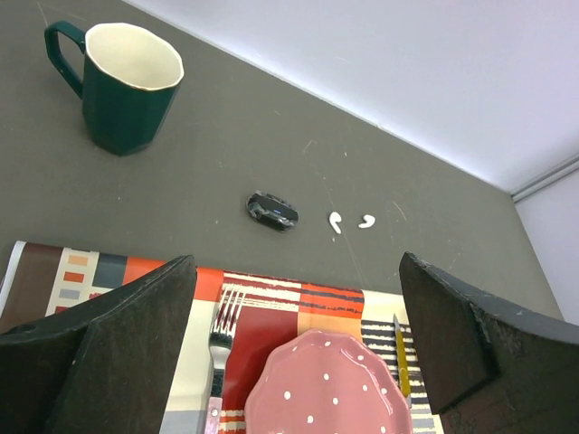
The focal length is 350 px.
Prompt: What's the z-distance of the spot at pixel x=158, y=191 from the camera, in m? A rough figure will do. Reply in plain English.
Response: The spot at pixel x=158, y=191 sits 0.39 m from the camera.

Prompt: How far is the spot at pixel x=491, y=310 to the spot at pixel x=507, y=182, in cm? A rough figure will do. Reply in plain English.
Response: The spot at pixel x=507, y=182 lies at a distance from the spot at pixel x=491, y=310 of about 98 cm.

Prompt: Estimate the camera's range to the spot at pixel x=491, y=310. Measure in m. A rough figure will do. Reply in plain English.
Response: In camera coordinates, the spot at pixel x=491, y=310 has a depth of 0.09 m.

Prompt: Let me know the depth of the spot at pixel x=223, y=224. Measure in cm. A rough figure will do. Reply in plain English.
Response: Along the camera's viewing axis, the spot at pixel x=223, y=224 is 41 cm out.

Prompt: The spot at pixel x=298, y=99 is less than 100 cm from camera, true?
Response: yep

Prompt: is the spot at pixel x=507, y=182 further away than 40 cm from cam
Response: yep

